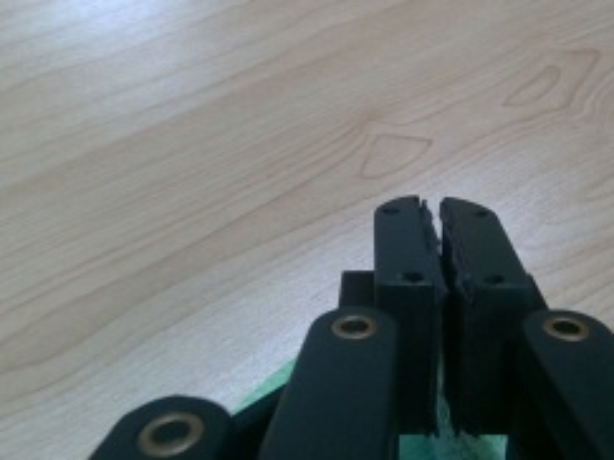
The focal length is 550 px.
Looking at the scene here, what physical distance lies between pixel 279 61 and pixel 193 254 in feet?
0.274

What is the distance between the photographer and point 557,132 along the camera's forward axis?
0.660 feet

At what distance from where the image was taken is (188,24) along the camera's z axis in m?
0.215

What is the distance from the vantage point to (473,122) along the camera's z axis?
20.1 cm

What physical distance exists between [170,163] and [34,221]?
0.137 ft

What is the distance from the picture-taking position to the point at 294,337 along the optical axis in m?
0.157

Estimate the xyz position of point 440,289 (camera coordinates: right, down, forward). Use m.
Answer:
(0.022, 0.010, 0.086)

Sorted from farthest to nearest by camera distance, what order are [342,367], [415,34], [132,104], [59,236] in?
[415,34] → [132,104] → [59,236] → [342,367]

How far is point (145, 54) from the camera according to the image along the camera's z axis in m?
0.207

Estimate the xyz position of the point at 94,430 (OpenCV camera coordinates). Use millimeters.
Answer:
(-52, 50, 144)

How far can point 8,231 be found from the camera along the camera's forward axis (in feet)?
0.557

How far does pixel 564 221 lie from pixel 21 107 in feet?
0.601

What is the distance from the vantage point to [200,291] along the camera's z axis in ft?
0.535

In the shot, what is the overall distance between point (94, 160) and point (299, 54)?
8.2cm

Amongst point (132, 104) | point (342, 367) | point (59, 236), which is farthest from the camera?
point (132, 104)

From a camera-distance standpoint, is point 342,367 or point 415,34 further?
point 415,34

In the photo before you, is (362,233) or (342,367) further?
(362,233)

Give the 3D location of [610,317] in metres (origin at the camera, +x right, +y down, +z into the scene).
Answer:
(0.098, 0.028, 0.164)

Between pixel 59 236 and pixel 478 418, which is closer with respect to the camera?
pixel 478 418

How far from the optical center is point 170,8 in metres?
0.218

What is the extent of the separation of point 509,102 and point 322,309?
0.374 ft

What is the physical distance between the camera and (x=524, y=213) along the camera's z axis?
0.182 m

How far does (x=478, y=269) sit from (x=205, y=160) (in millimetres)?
119
